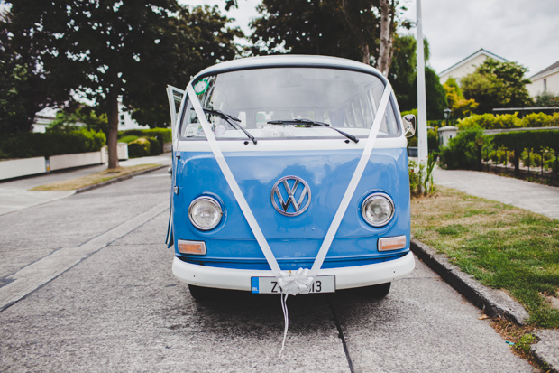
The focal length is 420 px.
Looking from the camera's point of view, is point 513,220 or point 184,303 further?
point 513,220

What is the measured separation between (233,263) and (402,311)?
1.57m

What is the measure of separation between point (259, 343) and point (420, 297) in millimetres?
1690

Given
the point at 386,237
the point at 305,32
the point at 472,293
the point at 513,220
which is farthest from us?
the point at 305,32

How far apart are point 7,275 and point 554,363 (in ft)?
17.5

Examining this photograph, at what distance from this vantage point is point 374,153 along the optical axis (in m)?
3.10

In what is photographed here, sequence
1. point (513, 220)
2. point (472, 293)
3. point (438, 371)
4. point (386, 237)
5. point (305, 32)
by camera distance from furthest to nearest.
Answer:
point (305, 32) > point (513, 220) > point (472, 293) > point (386, 237) > point (438, 371)

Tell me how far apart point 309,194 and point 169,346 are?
1485 millimetres

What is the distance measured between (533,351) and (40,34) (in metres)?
18.9

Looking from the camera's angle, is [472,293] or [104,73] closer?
[472,293]

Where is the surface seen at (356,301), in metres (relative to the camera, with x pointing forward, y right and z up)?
(3.79, 0.70, -1.04)

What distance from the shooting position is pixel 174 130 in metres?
3.54

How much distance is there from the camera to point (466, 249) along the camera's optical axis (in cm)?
473

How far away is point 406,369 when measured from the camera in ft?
8.61

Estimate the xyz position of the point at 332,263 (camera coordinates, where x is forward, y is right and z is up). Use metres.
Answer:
(3.00, 0.38, -0.55)

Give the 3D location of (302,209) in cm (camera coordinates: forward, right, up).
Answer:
(295, 16, -17)

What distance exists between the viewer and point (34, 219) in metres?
8.59

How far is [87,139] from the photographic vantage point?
2288cm

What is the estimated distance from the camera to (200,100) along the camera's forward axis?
3533mm

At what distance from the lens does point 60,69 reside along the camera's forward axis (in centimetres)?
1587

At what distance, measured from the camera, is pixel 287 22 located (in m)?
22.2

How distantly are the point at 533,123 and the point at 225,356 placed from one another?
59.7 feet

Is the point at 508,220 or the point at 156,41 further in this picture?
the point at 156,41
